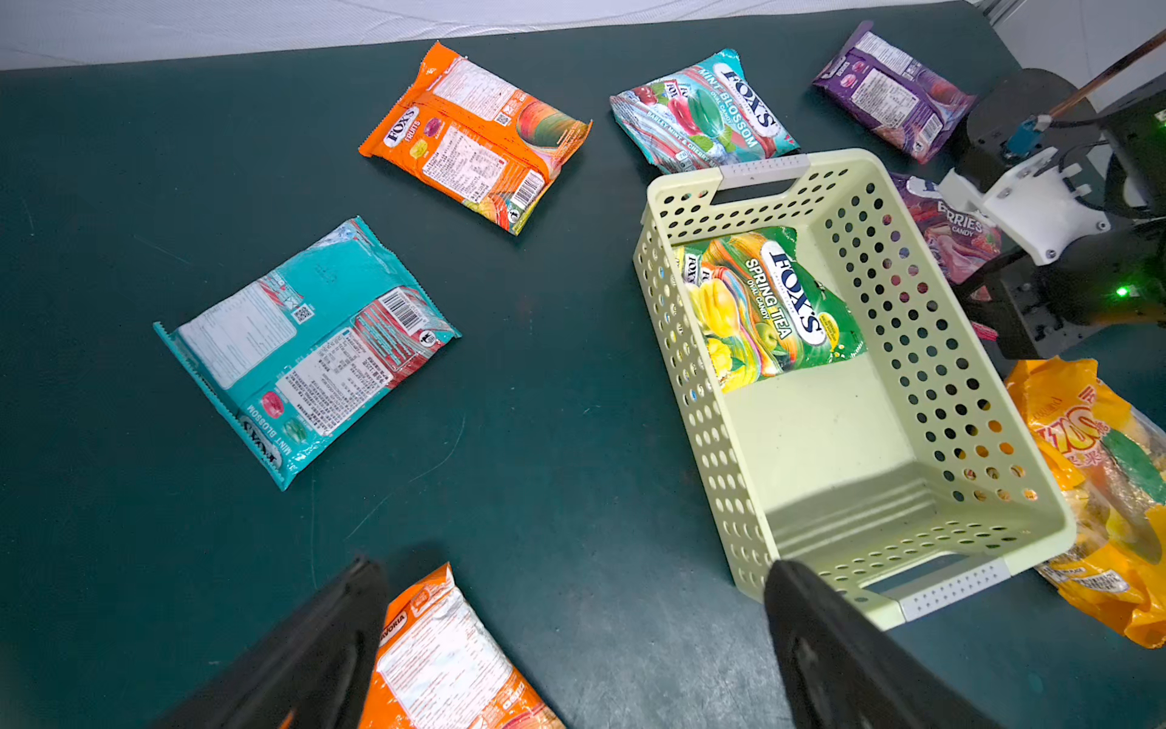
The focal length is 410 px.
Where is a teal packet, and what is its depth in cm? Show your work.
Location: (303, 349)
Opposite edges: (262, 277), (368, 409)
Span in pixels = √((368 - 262)² + (409 - 277)²) = 169 px
True span ≈ 12.2 cm
Depth = focal length × true span / span in pixels = 410 × 12.2 / 169 = 29.6 cm
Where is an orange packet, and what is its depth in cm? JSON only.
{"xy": [440, 656], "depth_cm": 24.2}
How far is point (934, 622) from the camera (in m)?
0.305
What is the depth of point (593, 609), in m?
0.280
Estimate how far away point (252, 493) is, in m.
0.276
